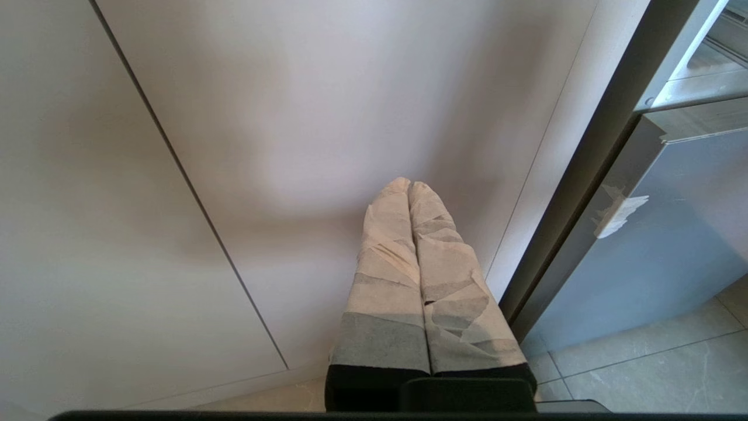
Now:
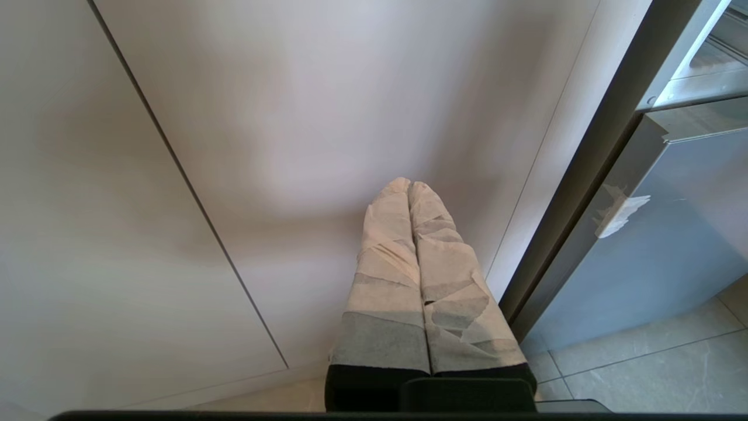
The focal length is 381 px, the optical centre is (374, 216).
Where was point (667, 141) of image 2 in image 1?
[665, 142]
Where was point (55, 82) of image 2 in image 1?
[57, 83]
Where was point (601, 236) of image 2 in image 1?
[599, 236]
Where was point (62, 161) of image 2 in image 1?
[63, 161]
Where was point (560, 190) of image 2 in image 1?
[559, 191]
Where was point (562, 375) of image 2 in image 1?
[562, 376]
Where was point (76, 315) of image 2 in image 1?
[77, 316]
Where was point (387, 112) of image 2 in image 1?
[386, 113]
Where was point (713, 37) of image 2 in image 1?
[710, 38]
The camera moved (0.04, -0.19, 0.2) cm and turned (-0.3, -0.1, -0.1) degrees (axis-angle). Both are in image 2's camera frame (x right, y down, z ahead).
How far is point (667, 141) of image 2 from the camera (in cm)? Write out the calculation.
In image 1: (665, 142)
Lens distortion: small
Without the rotation = (665, 142) rotated by (0.3, 0.1, 0.1) degrees = (666, 140)
Disparity in x = 666 - 667 = -1 px, too small to triangulate
Estimated depth ≈ 45.4 cm
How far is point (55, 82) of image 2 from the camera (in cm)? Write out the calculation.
In image 1: (57, 83)
Lens distortion: small
Without the rotation = (57, 83) rotated by (0.3, 0.1, 0.1) degrees = (58, 80)
Disparity in x = 58 - 55 = 3 px, too small to triangulate
Estimated depth ≈ 31.8 cm
